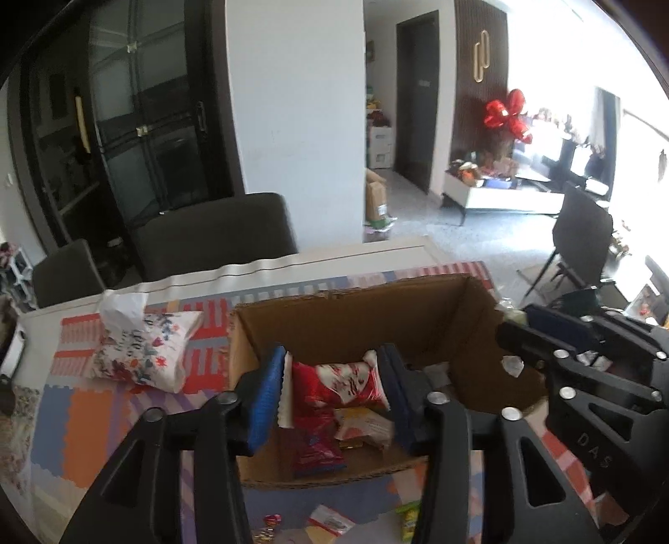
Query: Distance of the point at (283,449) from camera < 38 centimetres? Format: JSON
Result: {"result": true}
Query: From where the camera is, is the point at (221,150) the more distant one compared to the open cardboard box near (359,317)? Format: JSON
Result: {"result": true}
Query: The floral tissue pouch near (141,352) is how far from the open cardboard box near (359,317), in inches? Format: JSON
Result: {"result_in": 11.5}
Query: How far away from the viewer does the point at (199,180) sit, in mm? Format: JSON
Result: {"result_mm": 1113}
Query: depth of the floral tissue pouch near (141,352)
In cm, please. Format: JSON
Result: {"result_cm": 27.2}
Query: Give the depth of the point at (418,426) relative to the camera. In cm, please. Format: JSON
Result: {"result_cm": 6.7}
